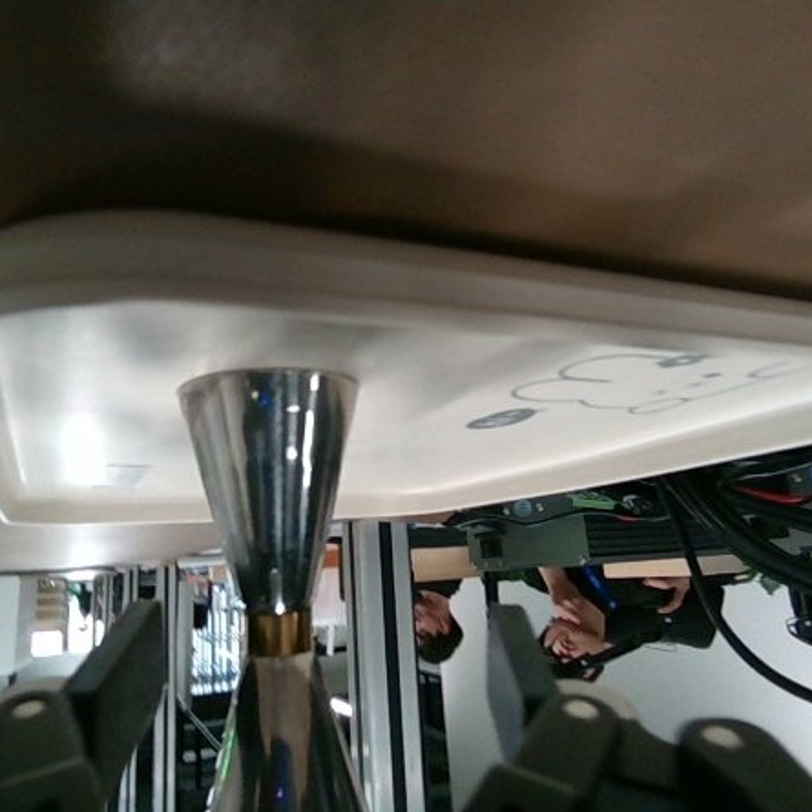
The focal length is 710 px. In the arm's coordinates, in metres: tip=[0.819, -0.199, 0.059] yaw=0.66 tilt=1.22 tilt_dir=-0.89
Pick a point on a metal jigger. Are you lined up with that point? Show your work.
Metal jigger: pixel (267, 429)
Spot straight below the gripper: (309, 406)
Error right in the picture ≈ -0.005 m
Error up in the picture ≈ 0.037 m, ignoring height (the point only appears below the landing spot because of the viewpoint)
Picture right, in the arm's axes = (cos(yaw), sin(yaw)) = (cos(0.66), sin(0.66)) = (0.790, 0.613)
Picture up, in the arm's axes = (-sin(yaw), cos(yaw)) = (-0.613, 0.790)
Move = error right * picture right + error up * picture up = -0.005 * (0.790, 0.613) + 0.037 * (-0.613, 0.790) = (-0.027, 0.026) m
New position = tip + move = (0.819, -0.199) + (-0.027, 0.026) = (0.792, -0.173) m
Length of the move = sqrt((-0.027)^2 + 0.026^2) = 0.037 m
Lined up (within 0.02 m)? 0.037 >= 0.02, so no
